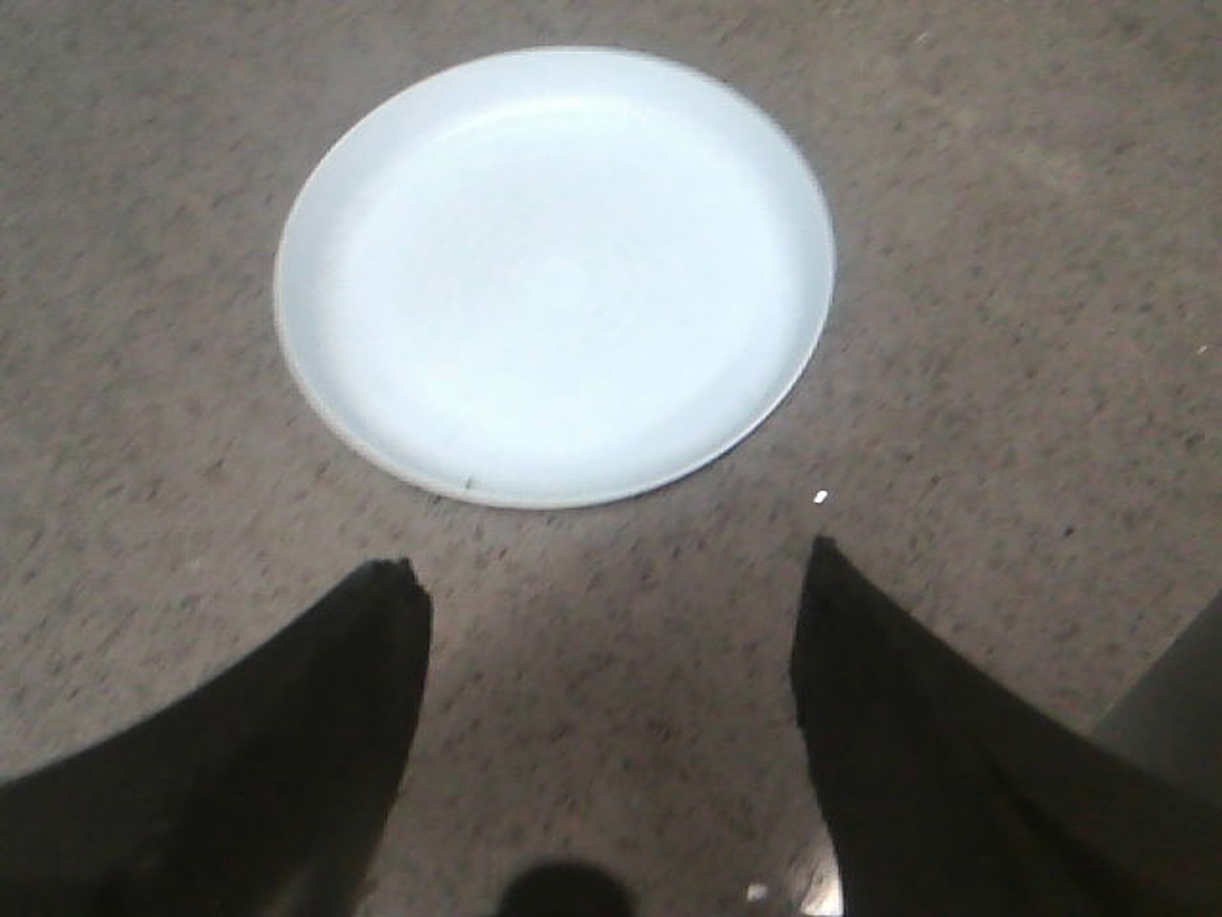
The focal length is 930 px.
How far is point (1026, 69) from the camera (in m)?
0.353
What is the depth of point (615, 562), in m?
0.281
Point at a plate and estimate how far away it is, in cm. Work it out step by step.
Position in the image: (554, 272)
Opposite edges: (275, 277), (831, 277)
Span in pixels = 831 - 275 = 556 px
Actual span ≈ 18.1 cm
Depth = focal length * actual span / span in pixels = 930 * 18.1 / 556 = 30.3 cm
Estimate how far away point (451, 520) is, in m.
0.290
